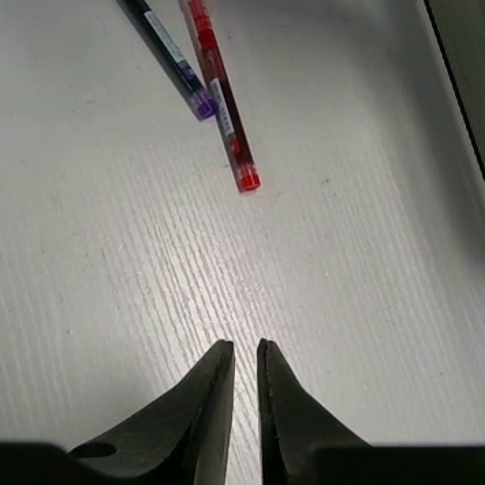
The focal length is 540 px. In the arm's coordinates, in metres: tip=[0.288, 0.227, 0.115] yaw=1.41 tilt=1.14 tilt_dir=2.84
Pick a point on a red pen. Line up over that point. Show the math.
Red pen: pixel (247, 178)
Spot straight below the gripper: (191, 380)
Gap right in the picture ~ 0.023 m
Gap up in the picture ~ 0.098 m
Picture right, in the arm's axes = (cos(yaw), sin(yaw)) = (cos(1.41), sin(1.41)) = (0.160, 0.987)
Picture up, in the arm's axes = (-sin(yaw), cos(yaw)) = (-0.987, 0.160)
Move = gap right * picture right + gap up * picture up = 0.023 * (0.160, 0.987) + 0.098 * (-0.987, 0.160) = (-0.093, 0.038) m
Target = tip + move = (0.288, 0.227) + (-0.093, 0.038) = (0.195, 0.265) m
Distance to move = sqrt((-0.093)**2 + 0.038**2) = 0.100 m
Already lined up (within 0.02 m)? 0.100 >= 0.02, so no
